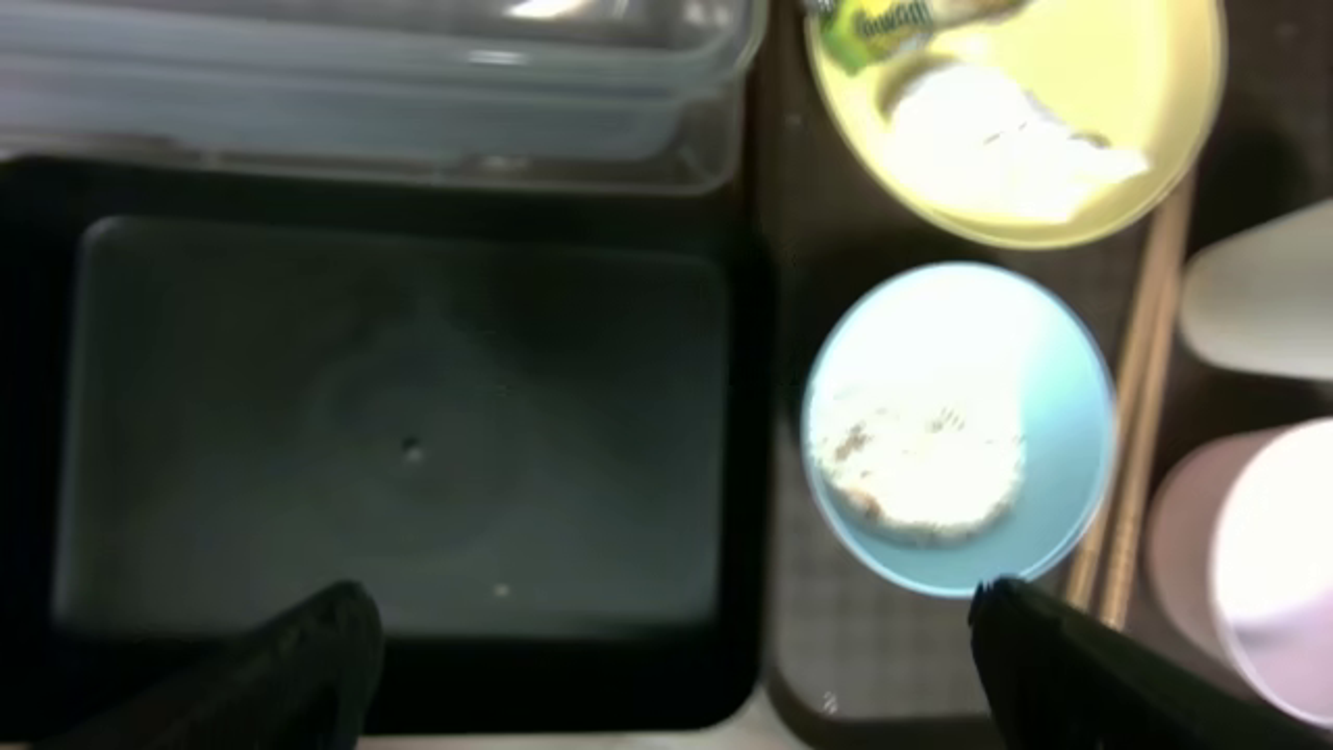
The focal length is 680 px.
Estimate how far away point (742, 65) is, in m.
0.185
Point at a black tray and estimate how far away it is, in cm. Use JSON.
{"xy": [405, 388], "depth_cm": 26.5}
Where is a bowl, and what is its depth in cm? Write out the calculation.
Pixel: (954, 323)
Endpoints: (958, 263), (958, 596)
Size in the image = 596 − 263 = 333 px
Actual size ≈ 12.9 cm
Distance from the camera = focal length × actual size ÷ size in the image = 680 × 12.9 ÷ 333 = 26.3 cm
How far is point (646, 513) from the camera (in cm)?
27.6
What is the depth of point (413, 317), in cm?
26.6
